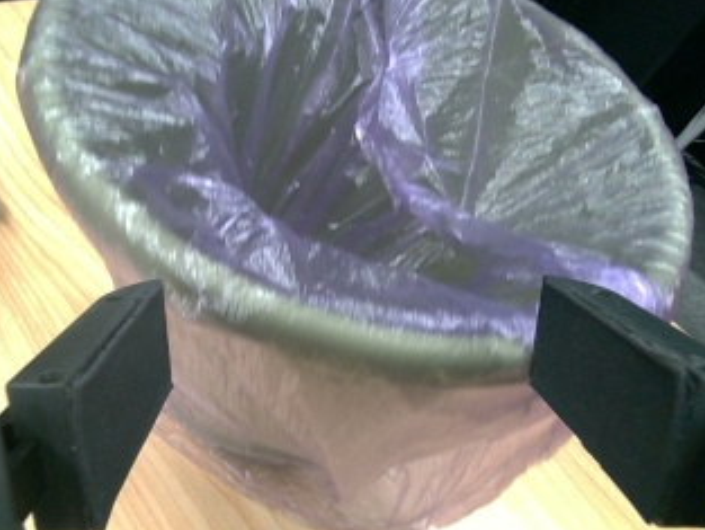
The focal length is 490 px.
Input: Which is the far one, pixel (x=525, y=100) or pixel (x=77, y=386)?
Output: Pixel (x=525, y=100)
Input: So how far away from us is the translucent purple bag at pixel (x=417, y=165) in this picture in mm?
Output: 197 millimetres
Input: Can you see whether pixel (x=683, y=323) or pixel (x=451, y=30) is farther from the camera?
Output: Pixel (x=683, y=323)
